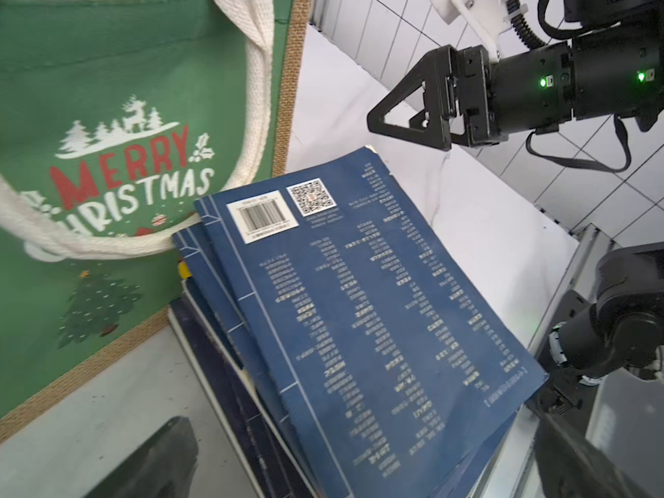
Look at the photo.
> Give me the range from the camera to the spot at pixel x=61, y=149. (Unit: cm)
15.5 cm
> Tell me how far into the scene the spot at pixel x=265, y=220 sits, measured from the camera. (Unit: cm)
21.4 cm
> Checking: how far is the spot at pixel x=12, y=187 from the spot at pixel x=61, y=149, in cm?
2.2 cm
